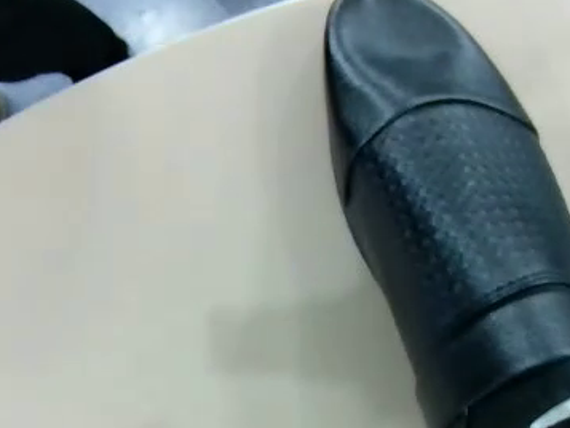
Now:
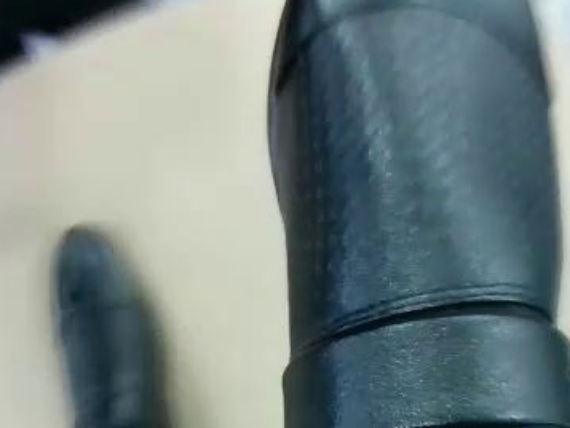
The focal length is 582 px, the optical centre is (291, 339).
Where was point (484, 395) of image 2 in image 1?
moved
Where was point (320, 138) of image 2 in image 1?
moved
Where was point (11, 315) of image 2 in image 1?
out of view
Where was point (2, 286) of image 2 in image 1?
out of view
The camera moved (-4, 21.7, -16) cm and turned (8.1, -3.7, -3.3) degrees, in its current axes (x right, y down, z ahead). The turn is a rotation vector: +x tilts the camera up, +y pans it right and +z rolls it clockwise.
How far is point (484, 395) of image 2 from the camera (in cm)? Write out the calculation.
Match in image 1: it moved, so can't triangulate
Depth ≈ 10.8 cm
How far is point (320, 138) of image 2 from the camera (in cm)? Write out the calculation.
Match in image 1: it moved, so can't triangulate
Depth ≈ 12.6 cm
